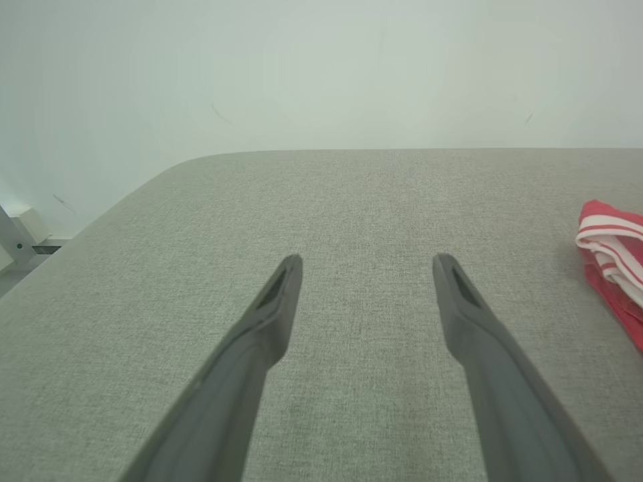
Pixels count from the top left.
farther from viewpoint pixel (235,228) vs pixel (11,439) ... pixel (235,228)
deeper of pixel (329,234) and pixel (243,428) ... pixel (329,234)
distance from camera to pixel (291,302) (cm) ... 10
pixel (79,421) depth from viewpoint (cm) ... 19
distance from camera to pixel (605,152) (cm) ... 38
